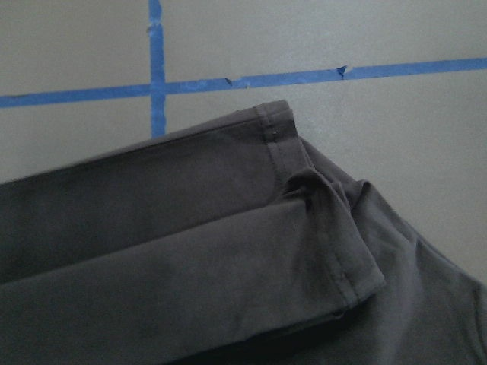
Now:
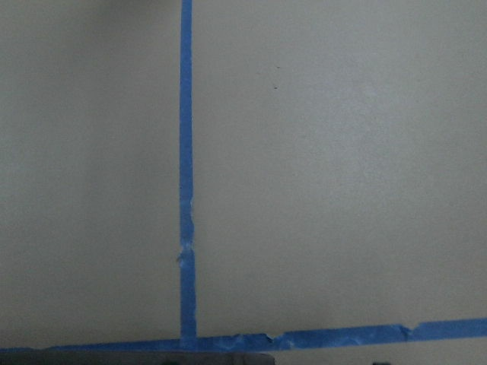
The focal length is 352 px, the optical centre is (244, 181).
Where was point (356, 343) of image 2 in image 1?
[302, 82]
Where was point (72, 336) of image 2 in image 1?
[49, 85]
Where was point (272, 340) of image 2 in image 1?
[232, 82]
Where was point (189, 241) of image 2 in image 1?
[158, 18]
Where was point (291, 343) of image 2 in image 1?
[248, 83]
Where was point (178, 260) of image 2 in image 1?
[148, 31]
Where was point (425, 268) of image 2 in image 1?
[360, 33]
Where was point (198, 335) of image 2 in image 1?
[166, 81]
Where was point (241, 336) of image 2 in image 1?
[205, 80]
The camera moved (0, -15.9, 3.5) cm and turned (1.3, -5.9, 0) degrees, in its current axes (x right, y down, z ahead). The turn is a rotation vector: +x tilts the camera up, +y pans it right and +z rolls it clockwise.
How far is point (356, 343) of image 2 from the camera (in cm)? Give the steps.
Match in image 1: (302, 82)
Lens distortion: small
With the camera's turn undone = (302, 82) rotated by (-1.3, 5.9, 0) degrees = (340, 88)
Disparity in y = 88 - 343 = -255 px
Pixels from centre = 88 - 181 = -93 px
Depth = (focal length · move down - pixels from centre · move ahead) / disparity = (352 · (-15.9) - (-93) · 3.5) / (-255) = (-5596.8 - (-325.5)) / (-255) = -5271.3 / (-255) = 20.7 cm
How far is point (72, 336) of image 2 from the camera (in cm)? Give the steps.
Match in image 1: (49, 85)
Lens distortion: small
With the camera's turn undone = (49, 85) rotated by (-1.3, 5.9, 0) degrees = (95, 98)
Disparity in y = 98 - 336 = -238 px
Pixels from centre = 98 - 181 = -83 px
Depth = (focal length · move down - pixels from centre · move ahead) / disparity = (352 · (-15.9) - (-83) · 3.5) / (-238) = (-5596.8 - (-290.5)) / (-238) = -5306.3 / (-238) = 22.3 cm
